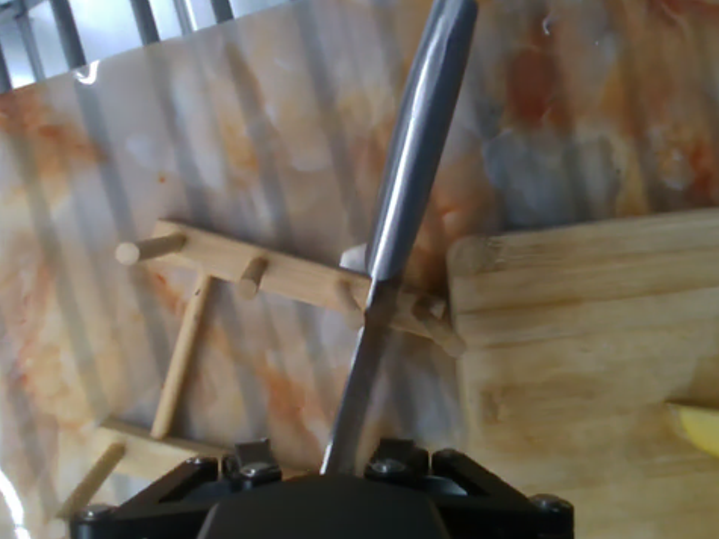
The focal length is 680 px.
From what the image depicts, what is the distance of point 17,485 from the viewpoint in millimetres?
364

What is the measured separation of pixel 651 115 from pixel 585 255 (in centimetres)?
8.5

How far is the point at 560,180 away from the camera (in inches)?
14.65

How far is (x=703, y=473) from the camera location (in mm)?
374

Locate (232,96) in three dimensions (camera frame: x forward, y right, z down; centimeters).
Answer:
(35.6, -6.7, -9.1)

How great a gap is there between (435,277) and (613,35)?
0.520ft

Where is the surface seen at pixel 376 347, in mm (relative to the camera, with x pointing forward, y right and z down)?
(330, 8, 38)

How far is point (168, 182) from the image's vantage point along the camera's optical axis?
35.7 centimetres

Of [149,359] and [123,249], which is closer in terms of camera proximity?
[123,249]

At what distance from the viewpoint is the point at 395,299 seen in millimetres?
347

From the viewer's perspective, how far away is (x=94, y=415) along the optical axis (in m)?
0.36

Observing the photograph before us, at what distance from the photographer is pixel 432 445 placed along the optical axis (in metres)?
0.38

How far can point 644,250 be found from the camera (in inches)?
14.24

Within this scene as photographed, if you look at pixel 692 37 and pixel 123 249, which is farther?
pixel 692 37

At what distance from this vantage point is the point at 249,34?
35.4cm

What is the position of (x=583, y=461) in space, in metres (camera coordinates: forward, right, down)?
(0.369, 0.118, 0.101)

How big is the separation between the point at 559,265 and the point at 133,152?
9.04 inches

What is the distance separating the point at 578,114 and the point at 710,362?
0.486 feet

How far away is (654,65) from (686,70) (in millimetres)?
17

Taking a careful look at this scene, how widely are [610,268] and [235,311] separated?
0.651 feet
